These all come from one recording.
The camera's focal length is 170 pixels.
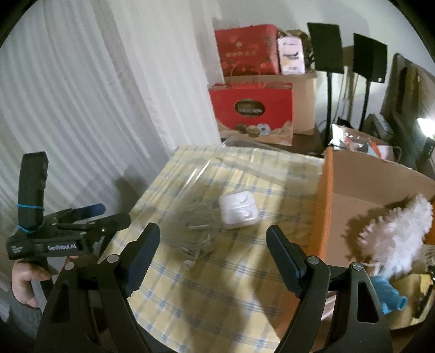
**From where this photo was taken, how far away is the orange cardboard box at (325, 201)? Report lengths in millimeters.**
153 millimetres

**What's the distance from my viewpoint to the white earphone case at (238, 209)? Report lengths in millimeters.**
257 millimetres

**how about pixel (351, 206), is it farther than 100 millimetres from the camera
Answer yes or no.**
yes

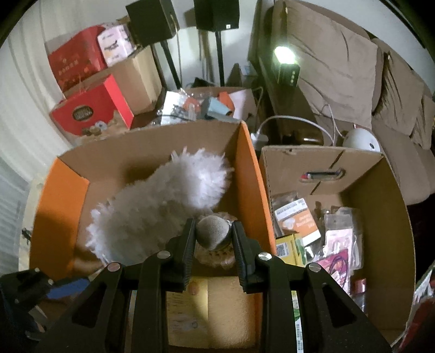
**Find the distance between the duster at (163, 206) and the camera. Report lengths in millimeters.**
167 millimetres

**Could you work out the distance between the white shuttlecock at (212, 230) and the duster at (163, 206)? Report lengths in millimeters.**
73 millimetres

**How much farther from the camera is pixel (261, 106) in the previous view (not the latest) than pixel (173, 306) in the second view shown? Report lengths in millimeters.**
427 millimetres

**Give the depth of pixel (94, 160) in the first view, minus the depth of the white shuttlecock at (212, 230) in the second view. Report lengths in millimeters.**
277 millimetres

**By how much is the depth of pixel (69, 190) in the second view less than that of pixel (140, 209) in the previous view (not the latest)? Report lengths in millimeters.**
121 millimetres

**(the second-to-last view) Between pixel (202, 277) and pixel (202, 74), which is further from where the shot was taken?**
pixel (202, 74)

